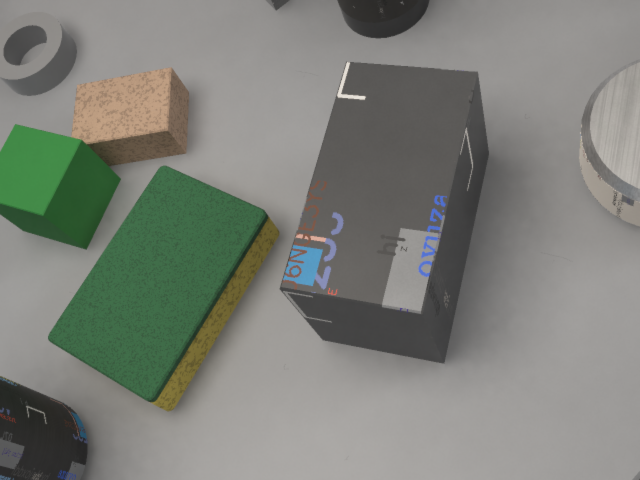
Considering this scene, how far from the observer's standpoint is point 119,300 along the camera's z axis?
43.4 centimetres

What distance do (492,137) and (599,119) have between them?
6.5 cm

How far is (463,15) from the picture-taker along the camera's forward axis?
0.49 m

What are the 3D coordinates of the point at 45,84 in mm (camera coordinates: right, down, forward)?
(-180, -102, 540)

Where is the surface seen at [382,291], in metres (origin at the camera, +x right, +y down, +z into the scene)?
(0.026, 0.022, 0.344)

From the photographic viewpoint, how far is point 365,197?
36.4 cm

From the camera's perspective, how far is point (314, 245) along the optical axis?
1.184 ft

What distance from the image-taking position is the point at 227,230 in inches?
17.11

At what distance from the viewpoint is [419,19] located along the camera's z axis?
0.49 m

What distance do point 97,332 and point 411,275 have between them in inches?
7.08

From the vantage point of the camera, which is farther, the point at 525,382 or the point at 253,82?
the point at 253,82

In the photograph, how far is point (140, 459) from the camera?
425mm

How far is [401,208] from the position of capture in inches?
14.08

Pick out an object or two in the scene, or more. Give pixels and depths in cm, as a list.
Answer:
- box [391, 210]: 35.8 cm

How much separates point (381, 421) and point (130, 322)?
13.9 cm

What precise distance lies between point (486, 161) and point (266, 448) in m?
0.19

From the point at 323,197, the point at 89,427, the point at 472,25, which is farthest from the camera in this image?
the point at 472,25
